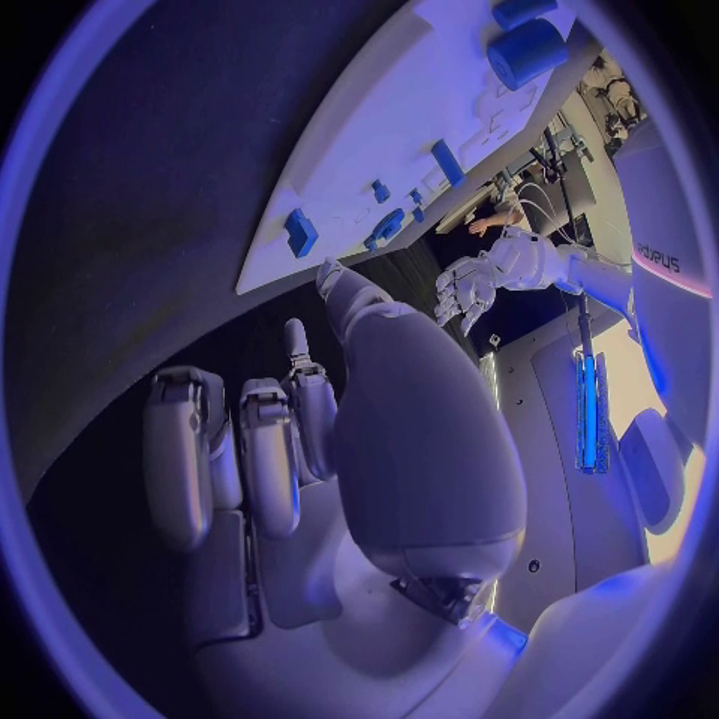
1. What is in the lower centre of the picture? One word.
Hand
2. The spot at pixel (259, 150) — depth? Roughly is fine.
8 cm.
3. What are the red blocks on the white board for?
The blocks on the white board are blue, not red, and their purpose isn't clear from the photo.
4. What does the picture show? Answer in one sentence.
A wrist camera view shows a robotic hand near a white board with blue pieces on it, with another robotic hand and a person's arm in the background.
